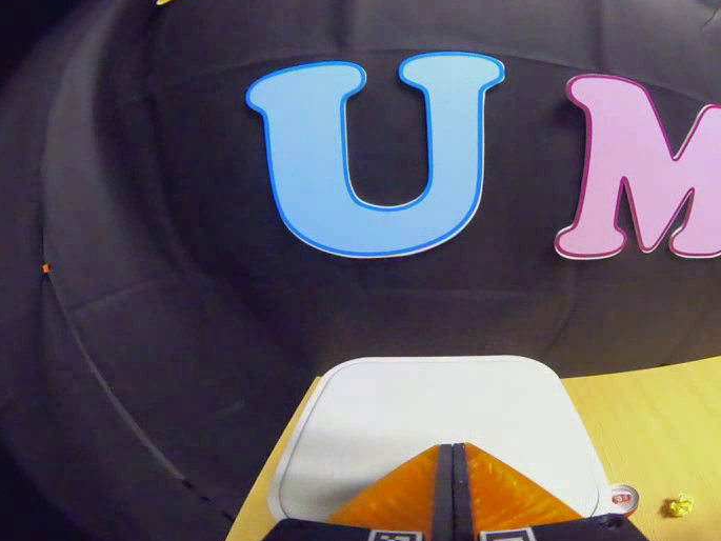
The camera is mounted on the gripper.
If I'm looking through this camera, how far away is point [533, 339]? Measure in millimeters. 530 millimeters from the camera.
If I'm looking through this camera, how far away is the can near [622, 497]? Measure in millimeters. 210 millimeters from the camera.
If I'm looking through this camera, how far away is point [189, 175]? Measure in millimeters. 471 millimeters from the camera.
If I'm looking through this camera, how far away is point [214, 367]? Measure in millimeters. 661 millimeters from the camera.
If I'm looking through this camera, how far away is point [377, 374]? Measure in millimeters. 294 millimeters from the camera.
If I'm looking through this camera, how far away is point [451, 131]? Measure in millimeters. 380 millimeters from the camera.
